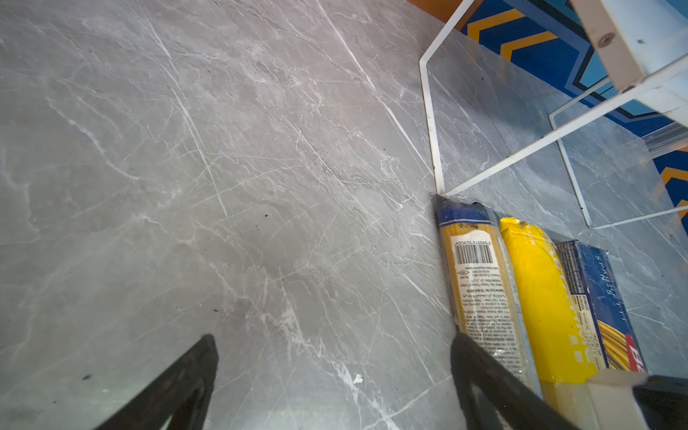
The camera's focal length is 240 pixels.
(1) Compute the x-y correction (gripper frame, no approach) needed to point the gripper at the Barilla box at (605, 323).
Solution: right by 28.6 cm, then down by 12.4 cm
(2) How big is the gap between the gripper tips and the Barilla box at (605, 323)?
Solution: 33.1 cm
